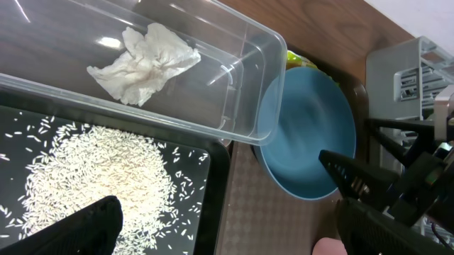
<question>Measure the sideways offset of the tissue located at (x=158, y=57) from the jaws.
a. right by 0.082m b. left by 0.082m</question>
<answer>b. left by 0.082m</answer>
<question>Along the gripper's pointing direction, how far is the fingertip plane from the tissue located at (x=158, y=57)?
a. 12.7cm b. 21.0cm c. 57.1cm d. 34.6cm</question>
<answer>b. 21.0cm</answer>
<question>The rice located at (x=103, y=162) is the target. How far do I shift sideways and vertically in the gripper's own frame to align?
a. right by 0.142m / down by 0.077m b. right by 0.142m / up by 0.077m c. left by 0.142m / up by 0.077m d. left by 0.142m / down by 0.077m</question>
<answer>d. left by 0.142m / down by 0.077m</answer>
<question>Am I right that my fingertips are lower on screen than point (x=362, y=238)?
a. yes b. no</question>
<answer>b. no</answer>
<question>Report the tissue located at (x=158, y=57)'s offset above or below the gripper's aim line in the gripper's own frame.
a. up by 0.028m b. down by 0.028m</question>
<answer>a. up by 0.028m</answer>
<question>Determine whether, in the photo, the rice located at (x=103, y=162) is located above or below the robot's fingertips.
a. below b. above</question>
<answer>b. above</answer>
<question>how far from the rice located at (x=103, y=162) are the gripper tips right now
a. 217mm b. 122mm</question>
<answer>a. 217mm</answer>
